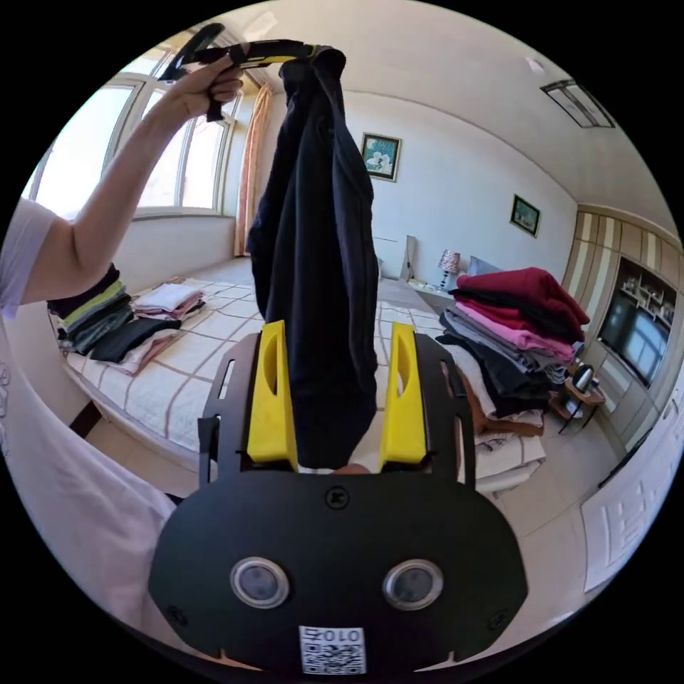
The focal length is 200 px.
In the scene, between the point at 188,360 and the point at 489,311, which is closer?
the point at 489,311

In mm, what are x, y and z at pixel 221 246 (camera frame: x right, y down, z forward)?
(-1247, -1050, 1687)

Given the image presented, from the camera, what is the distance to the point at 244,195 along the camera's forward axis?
1.595 m

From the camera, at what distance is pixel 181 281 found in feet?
3.623

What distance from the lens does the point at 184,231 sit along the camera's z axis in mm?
1156

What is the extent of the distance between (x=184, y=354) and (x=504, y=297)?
0.847 metres

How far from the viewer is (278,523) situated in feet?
0.125

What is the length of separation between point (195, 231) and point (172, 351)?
149.4 cm

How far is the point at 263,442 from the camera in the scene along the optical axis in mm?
62

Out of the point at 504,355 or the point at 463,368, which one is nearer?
the point at 504,355

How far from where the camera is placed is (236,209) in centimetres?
174.0

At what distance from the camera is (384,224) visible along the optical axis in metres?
2.005

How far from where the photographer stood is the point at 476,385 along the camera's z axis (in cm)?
38.7

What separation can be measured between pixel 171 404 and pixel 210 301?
68.0 cm

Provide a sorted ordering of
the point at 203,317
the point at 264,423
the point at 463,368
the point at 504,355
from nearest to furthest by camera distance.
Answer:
the point at 264,423, the point at 504,355, the point at 463,368, the point at 203,317

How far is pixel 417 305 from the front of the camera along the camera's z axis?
1.293 meters

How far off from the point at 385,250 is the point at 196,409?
2293 millimetres

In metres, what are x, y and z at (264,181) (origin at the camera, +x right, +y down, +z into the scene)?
(-0.910, -1.945, 1.745)

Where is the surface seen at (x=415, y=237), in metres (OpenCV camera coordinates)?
(0.852, -1.279, 2.023)

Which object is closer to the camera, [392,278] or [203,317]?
[203,317]

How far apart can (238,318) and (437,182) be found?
8.222 ft

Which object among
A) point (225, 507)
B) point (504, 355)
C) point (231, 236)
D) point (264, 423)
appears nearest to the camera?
point (225, 507)

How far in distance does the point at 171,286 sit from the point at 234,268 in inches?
35.74
